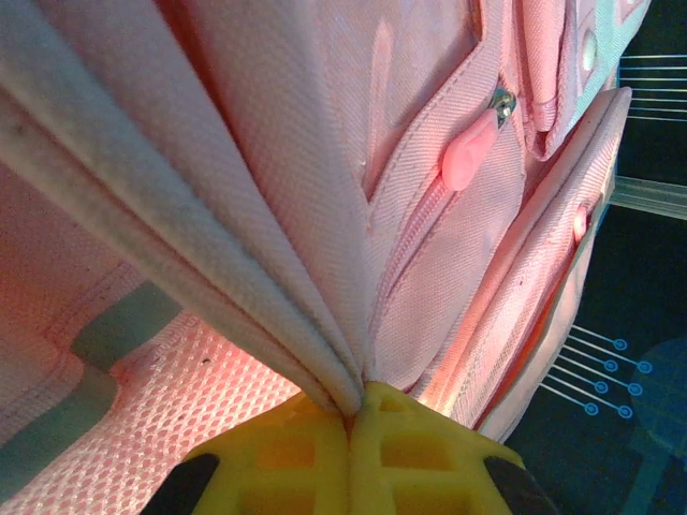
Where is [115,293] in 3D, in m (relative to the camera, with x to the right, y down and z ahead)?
(-0.042, 0.007, 0.076)

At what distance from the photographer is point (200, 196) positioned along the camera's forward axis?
0.198 ft

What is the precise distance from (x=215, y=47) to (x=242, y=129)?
0.01m

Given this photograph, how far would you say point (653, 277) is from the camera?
2.175 ft

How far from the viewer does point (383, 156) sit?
0.371 ft

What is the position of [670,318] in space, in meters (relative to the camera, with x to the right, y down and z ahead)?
(0.499, 0.093, 0.630)

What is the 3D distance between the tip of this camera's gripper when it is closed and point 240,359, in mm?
27

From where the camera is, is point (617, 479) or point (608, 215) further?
point (608, 215)

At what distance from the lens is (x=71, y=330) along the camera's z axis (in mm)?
76

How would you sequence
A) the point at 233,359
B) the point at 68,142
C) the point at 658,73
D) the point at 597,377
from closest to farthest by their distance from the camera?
1. the point at 68,142
2. the point at 233,359
3. the point at 658,73
4. the point at 597,377

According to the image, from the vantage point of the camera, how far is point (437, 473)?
0.06 meters

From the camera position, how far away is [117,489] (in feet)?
0.28

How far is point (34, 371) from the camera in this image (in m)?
0.07

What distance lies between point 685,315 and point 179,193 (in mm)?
784

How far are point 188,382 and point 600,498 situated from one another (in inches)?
27.83

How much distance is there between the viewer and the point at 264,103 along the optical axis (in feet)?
0.22

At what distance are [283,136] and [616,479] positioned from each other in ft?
2.40

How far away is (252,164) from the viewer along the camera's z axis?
0.07 m

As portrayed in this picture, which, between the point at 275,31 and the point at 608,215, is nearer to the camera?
the point at 275,31

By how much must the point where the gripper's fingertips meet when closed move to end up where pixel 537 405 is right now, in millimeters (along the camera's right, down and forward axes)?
(311, 205, 576)

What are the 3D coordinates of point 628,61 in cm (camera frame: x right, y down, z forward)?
(35.6, -24.4, 51.5)

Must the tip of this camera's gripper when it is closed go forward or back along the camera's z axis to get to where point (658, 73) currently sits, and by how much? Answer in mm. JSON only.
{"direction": "forward", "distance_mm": 419}

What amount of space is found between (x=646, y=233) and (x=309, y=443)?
0.81 m

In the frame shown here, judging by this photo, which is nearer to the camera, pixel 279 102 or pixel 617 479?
pixel 279 102

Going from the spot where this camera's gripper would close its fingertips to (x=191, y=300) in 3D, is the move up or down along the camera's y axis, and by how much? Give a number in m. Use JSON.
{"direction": "up", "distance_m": 0.028}

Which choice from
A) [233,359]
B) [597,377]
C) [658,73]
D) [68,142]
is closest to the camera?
[68,142]
